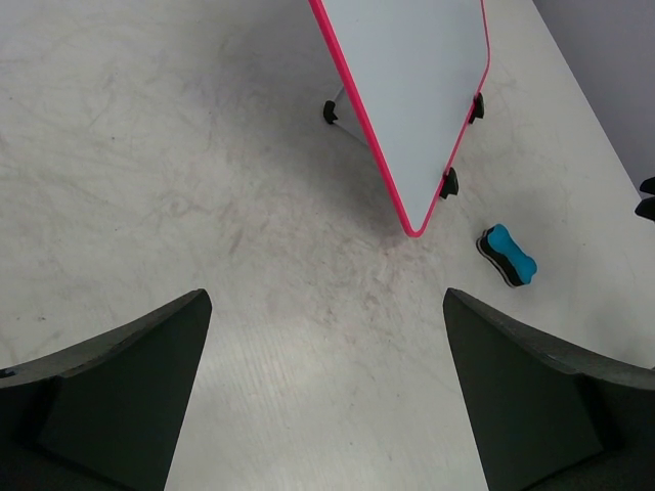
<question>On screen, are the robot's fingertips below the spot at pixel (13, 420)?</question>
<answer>No.</answer>
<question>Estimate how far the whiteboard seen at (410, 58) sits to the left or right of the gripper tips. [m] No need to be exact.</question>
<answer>0.07 m right, more or less.</answer>
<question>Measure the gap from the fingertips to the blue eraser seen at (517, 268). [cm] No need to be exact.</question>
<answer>The gap is 36 cm.</answer>
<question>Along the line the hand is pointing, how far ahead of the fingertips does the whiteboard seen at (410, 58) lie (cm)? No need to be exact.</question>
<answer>26 cm ahead.</answer>
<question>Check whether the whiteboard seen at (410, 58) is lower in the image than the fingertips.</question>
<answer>No.</answer>
